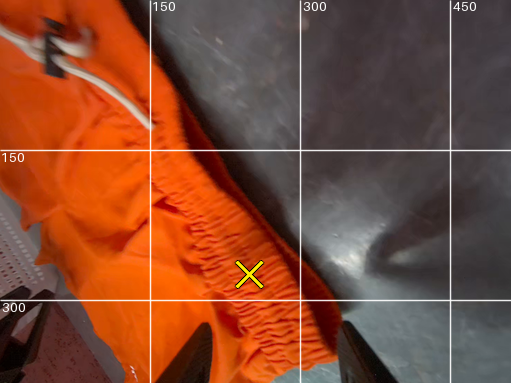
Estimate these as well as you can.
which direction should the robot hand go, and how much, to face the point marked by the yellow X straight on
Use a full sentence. In the plane perpendicular to the gripper's axis, the tool must move to align with the point marked by the yellow X by 1.1 cm to the left and 0.1 cm up.
